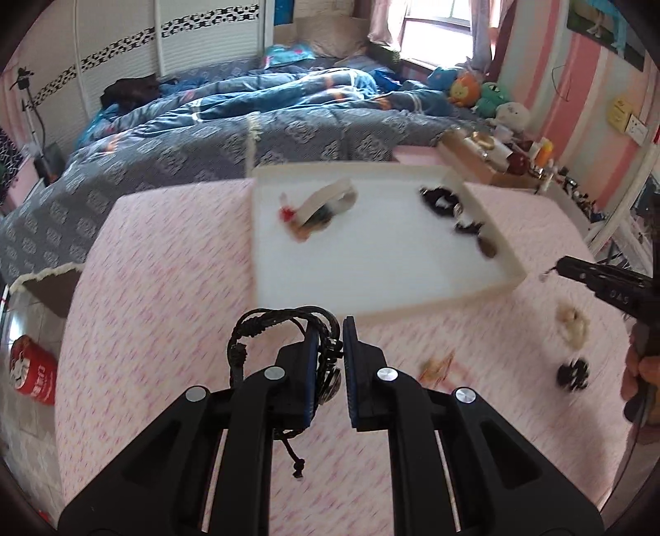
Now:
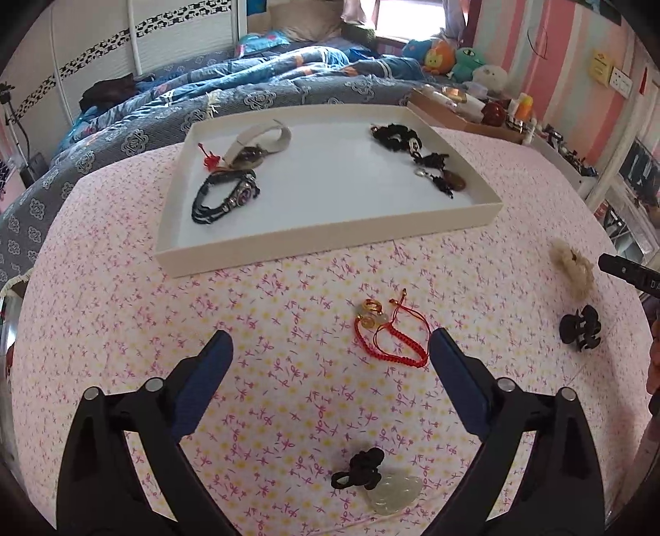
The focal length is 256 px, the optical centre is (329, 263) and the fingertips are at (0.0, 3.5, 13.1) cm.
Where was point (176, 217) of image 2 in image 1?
[259, 277]
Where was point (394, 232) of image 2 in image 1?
[448, 305]
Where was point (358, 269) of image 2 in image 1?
[421, 335]
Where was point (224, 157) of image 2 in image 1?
[297, 214]
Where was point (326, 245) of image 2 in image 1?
[398, 317]
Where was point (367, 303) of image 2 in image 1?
[428, 362]
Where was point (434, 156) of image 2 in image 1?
[473, 225]
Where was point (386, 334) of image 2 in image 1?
[441, 386]
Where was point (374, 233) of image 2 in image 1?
[432, 307]
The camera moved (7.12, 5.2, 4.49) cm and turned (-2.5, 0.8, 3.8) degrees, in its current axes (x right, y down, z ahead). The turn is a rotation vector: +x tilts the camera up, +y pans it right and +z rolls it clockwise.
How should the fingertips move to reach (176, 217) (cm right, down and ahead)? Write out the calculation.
In image 1: (259, 277)
Lens distortion: too large to triangulate
Estimated depth ≈ 21.0 cm
Right of the camera ≈ -14.6 cm
Down from the camera ≈ -4.4 cm
From the fingertips = (right, down, depth) - fingertips = (-14.6, -4.4, 21.0) - (0.0, 3.5, 13.1) = (-14.6, -7.9, 7.9) cm
If I closed now, would that point be between the fingertips? no
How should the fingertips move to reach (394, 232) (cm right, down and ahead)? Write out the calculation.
In image 1: (448, 305)
Lens distortion: too large to triangulate
Estimated depth ≈ 20.9 cm
Right of the camera ≈ 5.5 cm
Down from the camera ≈ -2.6 cm
From the fingertips = (right, down, depth) - fingertips = (5.5, -2.6, 20.9) - (0.0, 3.5, 13.1) = (5.5, -6.1, 7.8) cm
If I closed now, would that point be between the fingertips? no
